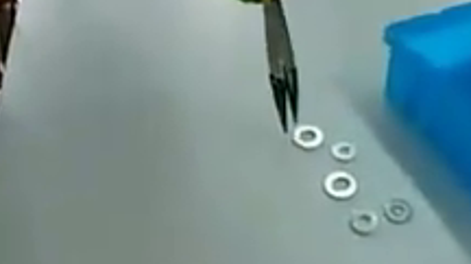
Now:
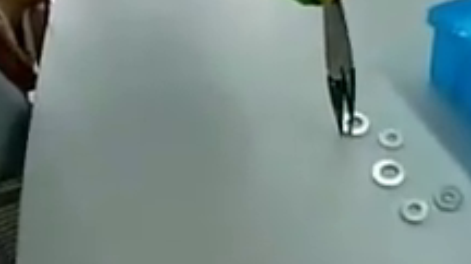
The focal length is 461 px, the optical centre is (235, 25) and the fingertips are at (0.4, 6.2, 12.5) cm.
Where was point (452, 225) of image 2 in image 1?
[401, 237]
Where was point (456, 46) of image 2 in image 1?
[411, 64]
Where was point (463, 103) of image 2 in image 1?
[416, 119]
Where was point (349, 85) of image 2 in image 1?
[291, 85]
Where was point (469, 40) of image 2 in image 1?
[424, 59]
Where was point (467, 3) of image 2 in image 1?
[425, 22]
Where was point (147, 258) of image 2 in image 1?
[104, 260]
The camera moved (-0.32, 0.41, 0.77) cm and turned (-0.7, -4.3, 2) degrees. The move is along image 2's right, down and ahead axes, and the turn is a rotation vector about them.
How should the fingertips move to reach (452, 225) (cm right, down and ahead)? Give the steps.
Same point in image 1: (401, 237)
Lens distortion: too large to triangulate
Depth: about 19.8 cm
Right of the camera: about 10.9 cm
Down from the camera: about 10.1 cm
From the fingertips = (right, down, depth) - fingertips = (10.9, 10.1, 19.8) - (0.4, 6.2, 12.5) = (10.5, 3.9, 7.3) cm
Between the fingers? no
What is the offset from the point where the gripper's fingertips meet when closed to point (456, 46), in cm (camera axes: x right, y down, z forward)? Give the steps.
Same point in image 1: (411, 64)
Lens distortion: too large to triangulate
Depth: about 25.5 cm
Right of the camera: about 13.3 cm
Down from the camera: about 1.3 cm
From the fingertips = (right, down, depth) - fingertips = (13.3, 1.3, 25.5) - (0.4, 6.2, 12.5) = (12.9, -4.9, 13.0) cm
Between the fingers? no
